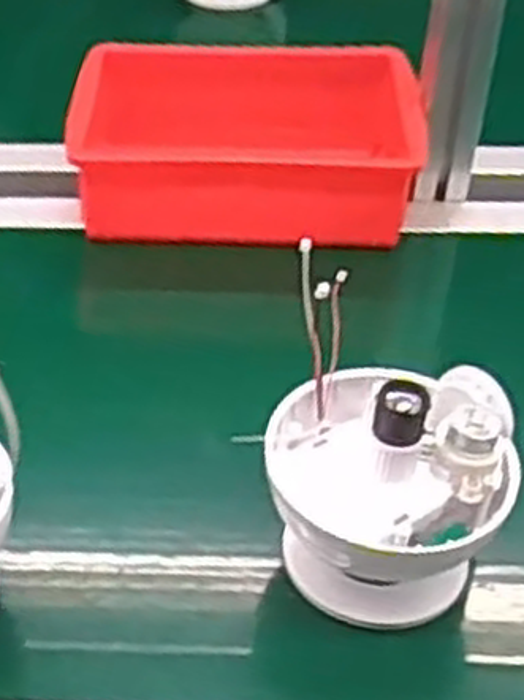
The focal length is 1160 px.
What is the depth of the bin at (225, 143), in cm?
84.6
